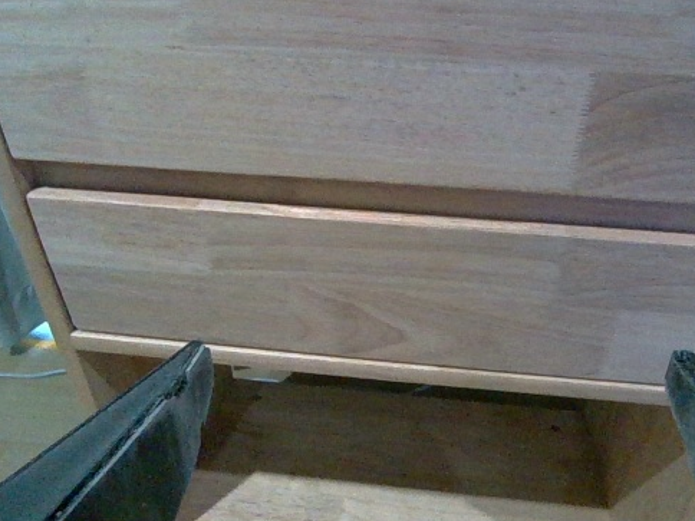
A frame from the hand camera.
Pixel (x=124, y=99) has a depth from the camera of 15.0 inches.
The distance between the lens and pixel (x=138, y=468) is 3.2 inches.
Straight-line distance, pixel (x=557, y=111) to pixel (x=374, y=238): 5.9 inches.
